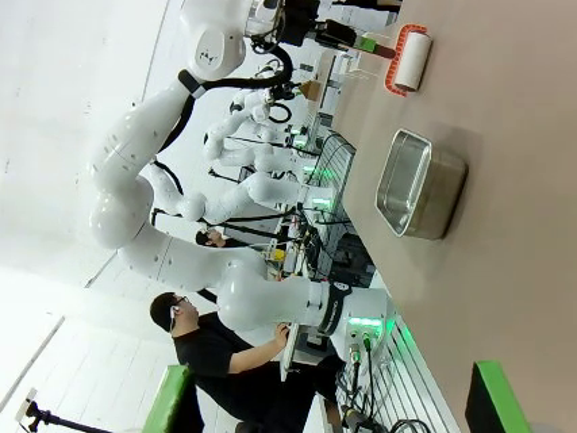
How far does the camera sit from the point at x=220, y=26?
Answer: 80.8 centimetres
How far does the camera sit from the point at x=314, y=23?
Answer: 82.1 centimetres
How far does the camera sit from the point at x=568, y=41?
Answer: 41.0 centimetres
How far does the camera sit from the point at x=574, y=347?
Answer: 31.6 centimetres
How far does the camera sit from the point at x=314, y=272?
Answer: 235.6 centimetres
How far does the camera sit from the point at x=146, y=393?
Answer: 344.9 centimetres
